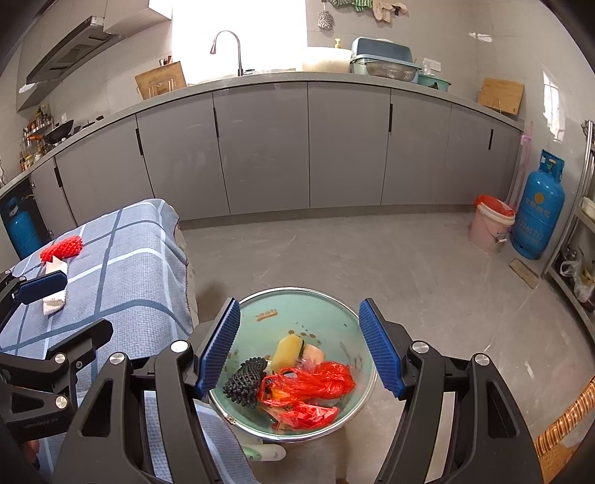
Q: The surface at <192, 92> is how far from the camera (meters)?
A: About 0.784m.
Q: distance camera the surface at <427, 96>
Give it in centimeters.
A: The camera is 85.5cm from the surface at <427, 96>.
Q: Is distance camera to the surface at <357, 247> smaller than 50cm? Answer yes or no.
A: no
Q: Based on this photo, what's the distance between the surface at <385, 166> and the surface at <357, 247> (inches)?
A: Straight line: 18.0in.
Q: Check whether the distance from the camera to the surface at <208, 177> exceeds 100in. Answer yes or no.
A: no
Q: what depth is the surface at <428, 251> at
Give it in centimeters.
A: Around 101.2cm.
